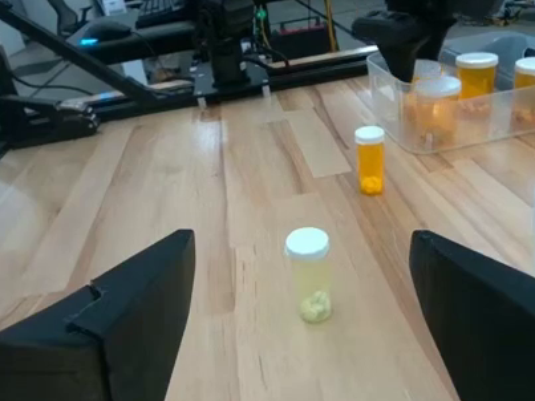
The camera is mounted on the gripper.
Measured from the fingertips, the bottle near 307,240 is 167 millimeters away.
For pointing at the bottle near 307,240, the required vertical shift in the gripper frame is down.
